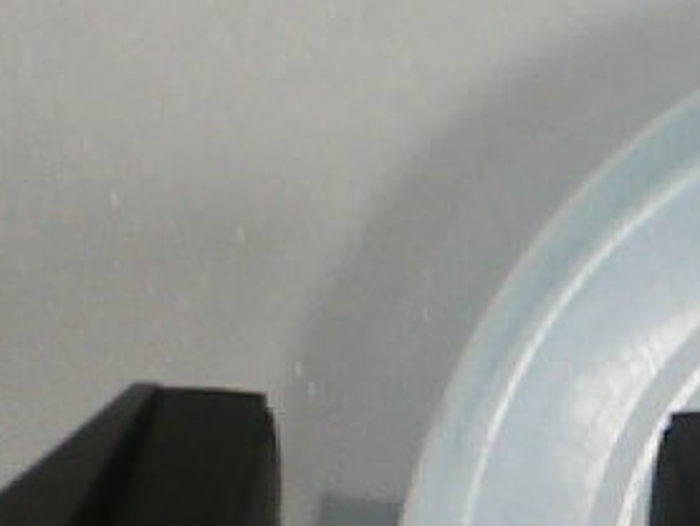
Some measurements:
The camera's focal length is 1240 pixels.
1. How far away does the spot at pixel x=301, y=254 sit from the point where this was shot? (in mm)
187 mm.
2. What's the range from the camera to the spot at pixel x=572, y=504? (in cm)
19.7 cm.
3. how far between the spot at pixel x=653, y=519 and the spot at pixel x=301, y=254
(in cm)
8.5 cm.
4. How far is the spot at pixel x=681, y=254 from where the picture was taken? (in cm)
19.6 cm.
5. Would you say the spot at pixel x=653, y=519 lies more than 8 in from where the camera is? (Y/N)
N.
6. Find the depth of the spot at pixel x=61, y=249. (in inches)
7.1 in.
